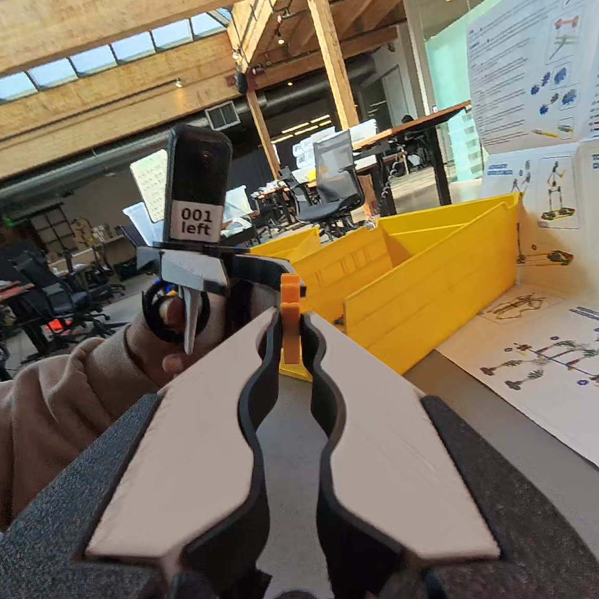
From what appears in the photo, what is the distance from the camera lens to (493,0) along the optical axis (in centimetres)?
488.9

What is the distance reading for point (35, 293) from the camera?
4.20 metres

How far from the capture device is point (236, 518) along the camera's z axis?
0.06 metres

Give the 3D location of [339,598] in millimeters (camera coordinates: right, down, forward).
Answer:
(21, 156, 194)

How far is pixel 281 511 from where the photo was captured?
10.63 inches

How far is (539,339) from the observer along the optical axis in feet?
1.22

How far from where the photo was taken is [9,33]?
466.9 centimetres

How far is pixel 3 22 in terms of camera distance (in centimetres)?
465.1

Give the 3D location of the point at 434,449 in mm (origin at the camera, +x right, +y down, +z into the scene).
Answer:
(27, 30, 78)

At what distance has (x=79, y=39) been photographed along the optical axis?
485.0cm

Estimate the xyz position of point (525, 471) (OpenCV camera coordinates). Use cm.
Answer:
(13.6, 10.6, 23.8)

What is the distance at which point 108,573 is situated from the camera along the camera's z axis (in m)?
0.06
